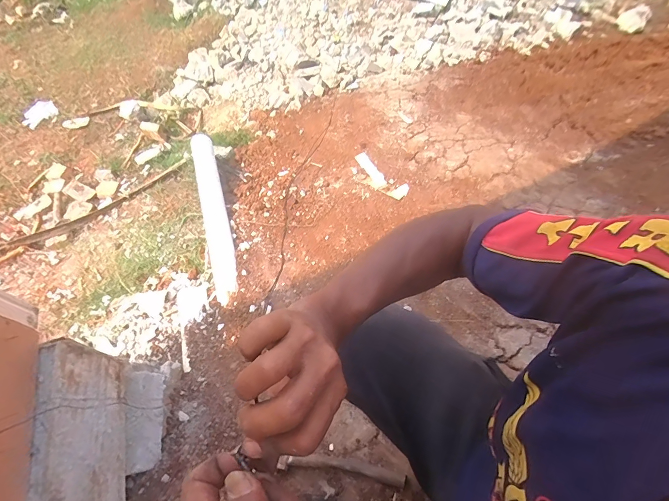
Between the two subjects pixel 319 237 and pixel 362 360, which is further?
pixel 319 237

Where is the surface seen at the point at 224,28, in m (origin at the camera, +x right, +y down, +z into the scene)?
(-0.688, -1.387, 2.203)

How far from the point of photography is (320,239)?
4.179 ft

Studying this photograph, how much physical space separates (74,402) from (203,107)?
177.0cm

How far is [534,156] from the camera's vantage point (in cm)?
115.7

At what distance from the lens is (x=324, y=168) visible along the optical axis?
1508 mm

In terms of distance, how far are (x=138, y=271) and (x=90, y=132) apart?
1.001 metres

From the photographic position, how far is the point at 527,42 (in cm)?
212.6

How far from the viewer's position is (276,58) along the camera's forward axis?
2066 mm

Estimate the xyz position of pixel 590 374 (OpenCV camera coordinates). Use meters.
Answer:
(0.169, 0.081, 0.232)

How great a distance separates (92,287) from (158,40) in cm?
166.6

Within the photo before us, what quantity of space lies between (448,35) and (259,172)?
1476mm

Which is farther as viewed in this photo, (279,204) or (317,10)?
(317,10)

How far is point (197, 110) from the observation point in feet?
6.469

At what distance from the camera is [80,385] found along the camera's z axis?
62.5 cm

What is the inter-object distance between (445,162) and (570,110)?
1.553 ft

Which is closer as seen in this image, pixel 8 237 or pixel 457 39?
pixel 8 237

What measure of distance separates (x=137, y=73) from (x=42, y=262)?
126.6cm

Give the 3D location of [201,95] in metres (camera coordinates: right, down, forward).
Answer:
(-0.758, -0.885, 2.010)

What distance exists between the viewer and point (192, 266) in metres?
1.412

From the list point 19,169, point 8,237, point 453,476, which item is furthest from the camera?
point 19,169

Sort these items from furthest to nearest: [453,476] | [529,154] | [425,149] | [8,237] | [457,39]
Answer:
[457,39] → [8,237] → [425,149] → [529,154] → [453,476]

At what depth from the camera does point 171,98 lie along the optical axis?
2.036 m
